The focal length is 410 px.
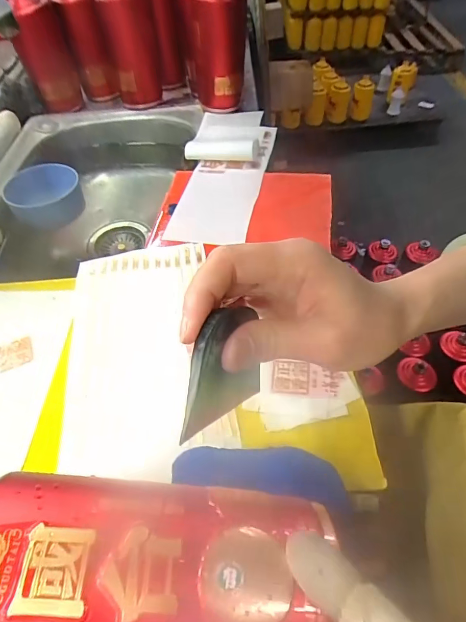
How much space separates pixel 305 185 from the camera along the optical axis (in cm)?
55.1

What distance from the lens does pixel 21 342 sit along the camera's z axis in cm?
40.3

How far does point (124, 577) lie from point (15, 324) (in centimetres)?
31.9

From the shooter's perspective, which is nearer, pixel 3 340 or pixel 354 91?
pixel 3 340

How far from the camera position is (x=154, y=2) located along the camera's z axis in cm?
70.6

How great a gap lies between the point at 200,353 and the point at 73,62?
775 mm

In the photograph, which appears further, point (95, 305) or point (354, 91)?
point (354, 91)

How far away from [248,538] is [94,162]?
71.7cm

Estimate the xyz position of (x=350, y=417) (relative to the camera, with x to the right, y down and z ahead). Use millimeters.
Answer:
(92, 84, 321)

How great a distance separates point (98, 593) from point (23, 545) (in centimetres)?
3.6

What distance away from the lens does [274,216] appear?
1.725ft

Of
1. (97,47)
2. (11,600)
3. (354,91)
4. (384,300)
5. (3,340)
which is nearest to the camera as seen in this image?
(11,600)

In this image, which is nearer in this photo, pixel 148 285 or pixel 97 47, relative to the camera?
pixel 148 285

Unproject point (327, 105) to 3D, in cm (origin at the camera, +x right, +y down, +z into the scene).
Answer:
(51.1, -111.1, 217.9)

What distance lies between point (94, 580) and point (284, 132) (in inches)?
80.72

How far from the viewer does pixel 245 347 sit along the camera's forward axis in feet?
0.637

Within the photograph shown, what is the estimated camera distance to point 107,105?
2.598 feet

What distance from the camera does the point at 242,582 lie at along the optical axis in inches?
6.75

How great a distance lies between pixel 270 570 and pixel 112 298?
0.327 meters

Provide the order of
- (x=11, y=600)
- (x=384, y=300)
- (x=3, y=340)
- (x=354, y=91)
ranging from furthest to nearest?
(x=354, y=91)
(x=3, y=340)
(x=384, y=300)
(x=11, y=600)

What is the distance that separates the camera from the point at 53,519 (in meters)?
0.176

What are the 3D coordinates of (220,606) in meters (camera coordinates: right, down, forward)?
(-0.005, 0.119, 0.167)

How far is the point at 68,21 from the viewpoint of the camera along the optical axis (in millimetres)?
674
